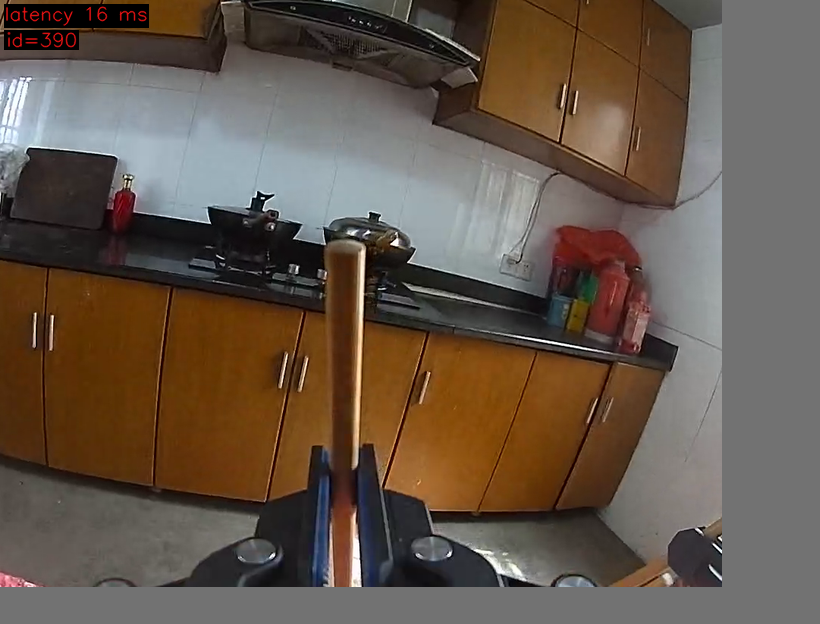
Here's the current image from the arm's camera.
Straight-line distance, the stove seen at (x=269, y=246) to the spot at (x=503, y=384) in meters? about 0.90 meters
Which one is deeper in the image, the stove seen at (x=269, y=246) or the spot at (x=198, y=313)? the stove seen at (x=269, y=246)
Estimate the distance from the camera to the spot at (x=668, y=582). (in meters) about 0.13 meters
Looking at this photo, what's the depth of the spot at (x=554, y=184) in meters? about 2.05 meters
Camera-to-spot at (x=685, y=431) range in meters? about 1.53 meters
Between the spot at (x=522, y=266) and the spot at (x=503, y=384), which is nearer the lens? the spot at (x=503, y=384)
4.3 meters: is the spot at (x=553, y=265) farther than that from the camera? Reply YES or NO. NO
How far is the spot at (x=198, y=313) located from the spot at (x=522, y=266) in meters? about 1.49 meters
